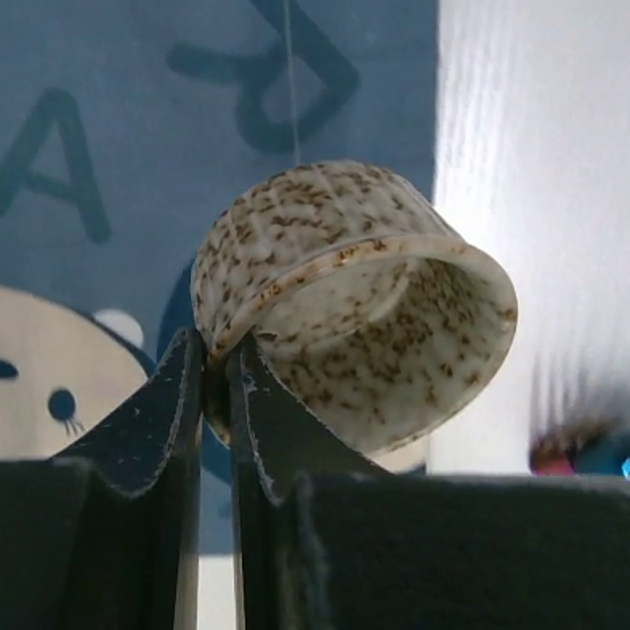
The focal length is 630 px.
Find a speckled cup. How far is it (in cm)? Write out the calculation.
Pixel: (355, 294)
Endpoints: (225, 213), (487, 384)
Span in the image = √((487 - 225)² + (384 - 213)²) = 313 px
True span ≈ 7.7 cm
Depth = focal length · true span / span in the image = 630 · 7.7 / 313 = 15.5 cm
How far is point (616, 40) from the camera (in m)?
0.202
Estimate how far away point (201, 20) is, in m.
0.206
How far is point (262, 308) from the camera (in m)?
0.122
